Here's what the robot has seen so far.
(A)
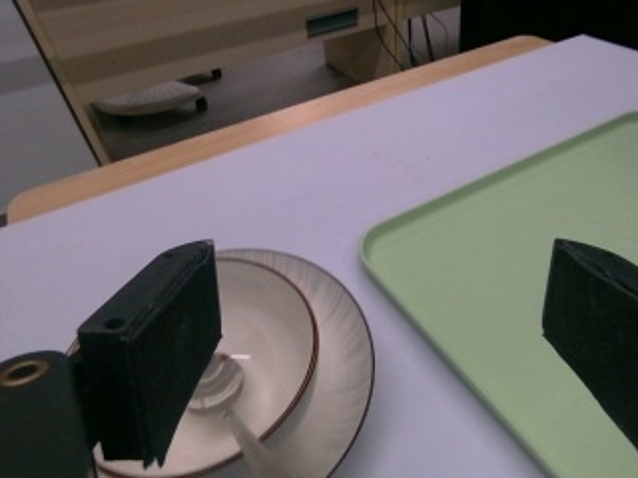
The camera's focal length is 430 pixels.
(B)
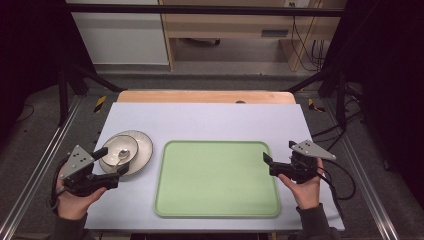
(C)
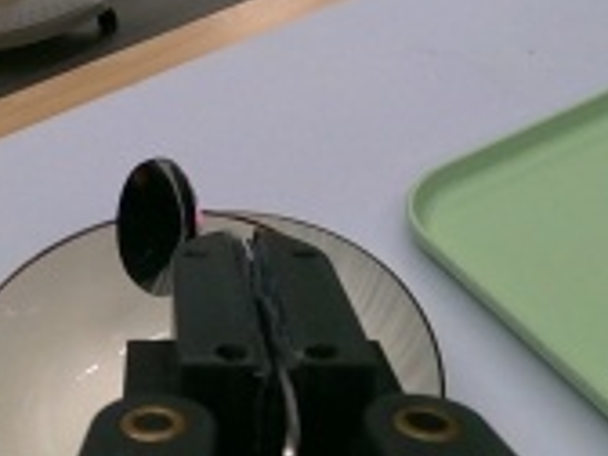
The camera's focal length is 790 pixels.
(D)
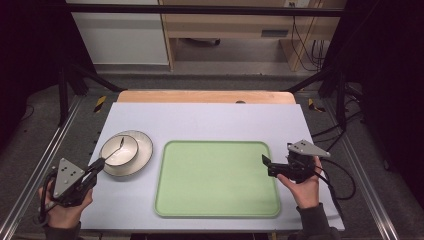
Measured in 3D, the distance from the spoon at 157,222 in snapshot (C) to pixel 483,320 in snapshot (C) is 153 millimetres.
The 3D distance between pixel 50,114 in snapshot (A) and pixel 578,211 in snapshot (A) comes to 1337 millimetres.
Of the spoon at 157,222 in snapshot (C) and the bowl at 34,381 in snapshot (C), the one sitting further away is the bowl.
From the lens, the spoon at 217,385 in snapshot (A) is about 235 millimetres away.
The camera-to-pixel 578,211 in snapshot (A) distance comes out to 348 millimetres.
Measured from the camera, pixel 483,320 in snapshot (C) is 308 millimetres away.
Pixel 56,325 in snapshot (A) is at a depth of 309 millimetres.
